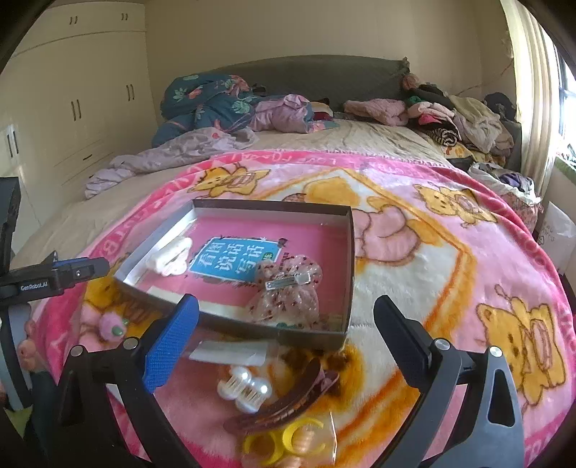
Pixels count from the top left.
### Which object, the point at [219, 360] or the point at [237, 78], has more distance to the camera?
the point at [237, 78]

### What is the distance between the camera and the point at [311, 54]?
~156.3 cm

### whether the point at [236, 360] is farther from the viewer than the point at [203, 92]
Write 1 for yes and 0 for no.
0

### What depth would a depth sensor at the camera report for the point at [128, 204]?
~57.4 cm

